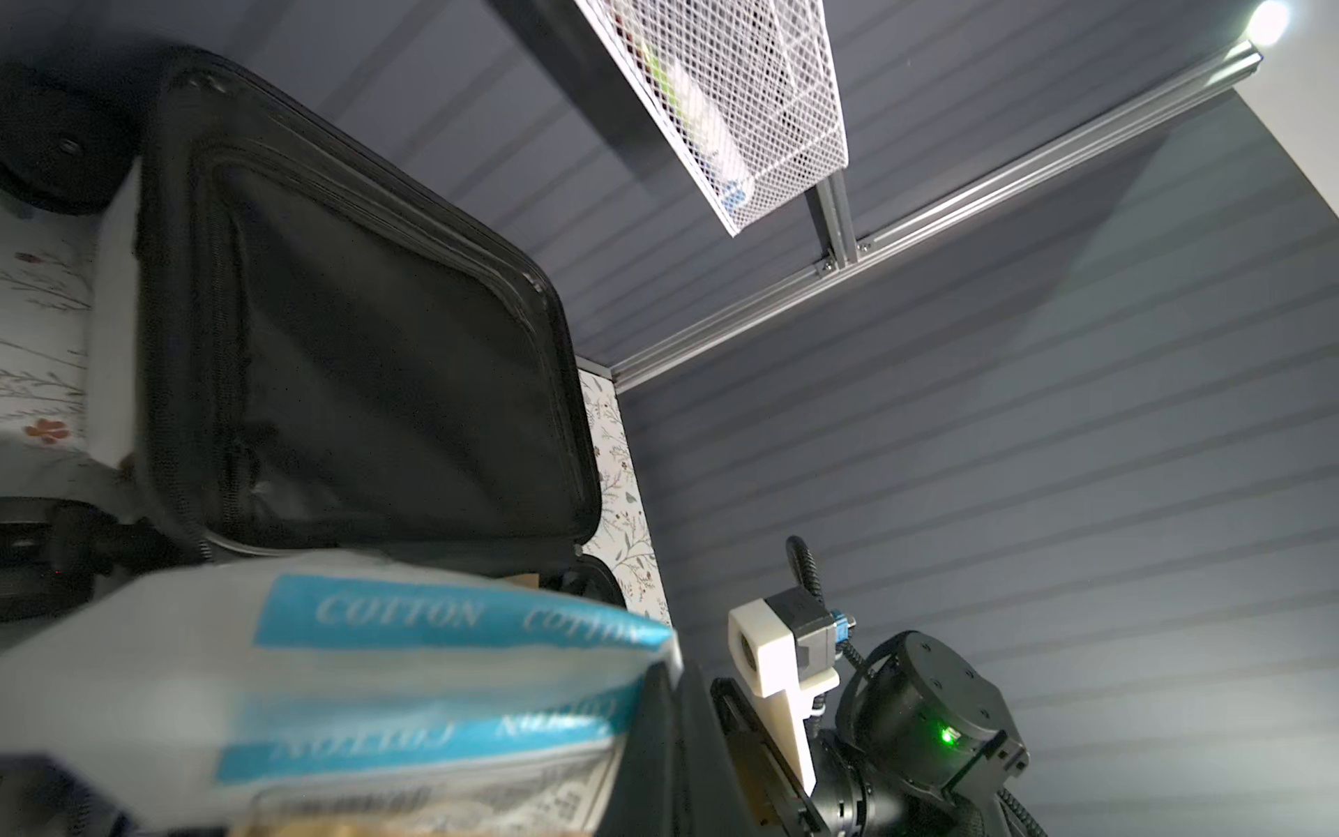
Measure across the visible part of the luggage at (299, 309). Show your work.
Real size ~ 38.0 cm
Edge pixels: (139, 297), (567, 329)
Size in pixels = sqrt((567 - 139)**2 + (329 - 297)**2) = 429 px
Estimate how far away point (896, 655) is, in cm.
27.0
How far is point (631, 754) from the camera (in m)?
0.070
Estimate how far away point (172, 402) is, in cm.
23.0
